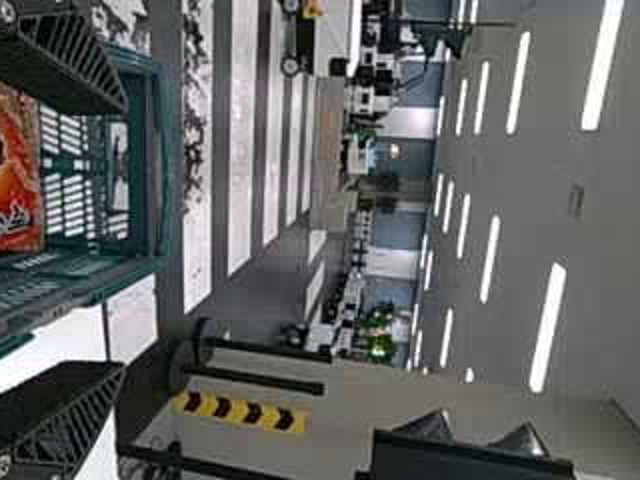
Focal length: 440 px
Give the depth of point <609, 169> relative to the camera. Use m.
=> It's 3.295 meters away.
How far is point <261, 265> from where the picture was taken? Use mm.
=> It's about 4207 millimeters away.
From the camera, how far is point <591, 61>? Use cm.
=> Roughly 379.0 centimeters.
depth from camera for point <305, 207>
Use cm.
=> I'd say 609.5 centimeters.
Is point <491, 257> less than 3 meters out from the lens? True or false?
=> false
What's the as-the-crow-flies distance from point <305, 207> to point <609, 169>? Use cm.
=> I get 363.6 centimeters.
